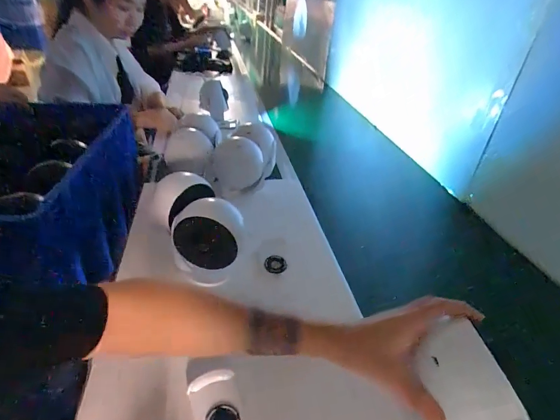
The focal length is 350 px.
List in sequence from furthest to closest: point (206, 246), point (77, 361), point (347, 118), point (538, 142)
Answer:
point (347, 118) → point (538, 142) → point (206, 246) → point (77, 361)

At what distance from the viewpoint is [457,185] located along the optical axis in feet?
3.29

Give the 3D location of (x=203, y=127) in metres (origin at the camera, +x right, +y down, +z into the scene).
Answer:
(-0.191, -0.208, 0.873)

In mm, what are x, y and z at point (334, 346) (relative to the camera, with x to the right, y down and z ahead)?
(57, 144, 368)

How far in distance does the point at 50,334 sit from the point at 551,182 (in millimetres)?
1106

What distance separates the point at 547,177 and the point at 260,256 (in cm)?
77.1

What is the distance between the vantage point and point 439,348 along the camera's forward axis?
13.33 inches

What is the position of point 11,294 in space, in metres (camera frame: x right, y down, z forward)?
(-0.234, 0.074, 0.304)

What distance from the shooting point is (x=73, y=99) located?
3.280 ft

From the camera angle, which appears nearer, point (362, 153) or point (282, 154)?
point (282, 154)

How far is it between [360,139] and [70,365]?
108.5cm

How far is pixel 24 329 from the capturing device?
311 millimetres

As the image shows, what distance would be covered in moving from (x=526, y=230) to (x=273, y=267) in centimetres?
76.8

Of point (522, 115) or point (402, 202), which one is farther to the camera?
point (402, 202)

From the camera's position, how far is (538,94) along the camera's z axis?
2.659 ft

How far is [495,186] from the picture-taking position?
0.95 metres

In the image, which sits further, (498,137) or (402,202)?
(402,202)

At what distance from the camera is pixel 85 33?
83.8 centimetres

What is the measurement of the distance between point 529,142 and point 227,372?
0.91 m

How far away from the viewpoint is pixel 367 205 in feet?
4.29

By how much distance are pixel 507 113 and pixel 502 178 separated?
17.9cm

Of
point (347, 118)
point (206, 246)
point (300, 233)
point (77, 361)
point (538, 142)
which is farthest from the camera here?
point (347, 118)

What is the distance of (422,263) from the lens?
117.3 cm
